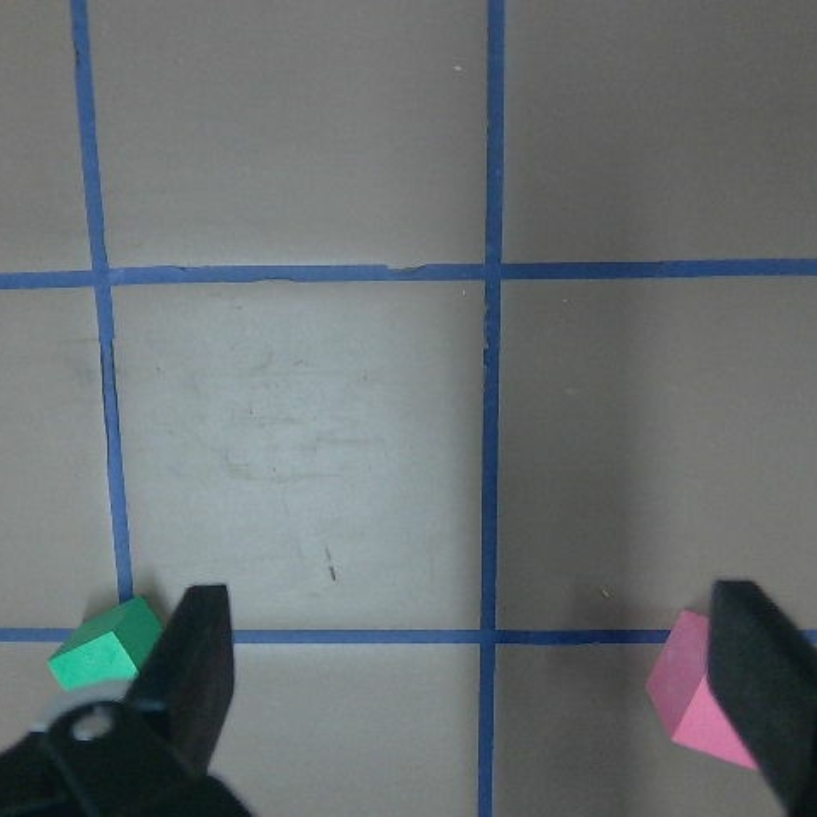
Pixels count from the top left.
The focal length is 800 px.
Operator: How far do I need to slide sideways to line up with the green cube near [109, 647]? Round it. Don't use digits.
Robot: Left by twenty centimetres
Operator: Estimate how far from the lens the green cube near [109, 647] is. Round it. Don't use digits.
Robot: Forty-eight centimetres
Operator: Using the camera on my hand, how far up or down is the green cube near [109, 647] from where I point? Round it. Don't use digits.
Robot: Down by seventeen centimetres
